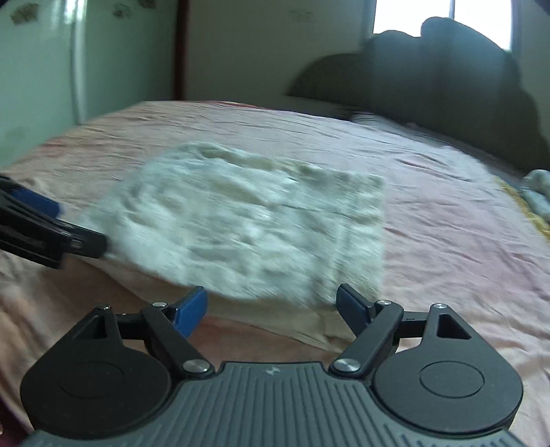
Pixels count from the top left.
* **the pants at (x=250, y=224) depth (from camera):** 212 millimetres
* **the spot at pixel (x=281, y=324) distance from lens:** 154 millimetres
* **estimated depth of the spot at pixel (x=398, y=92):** 1125 millimetres
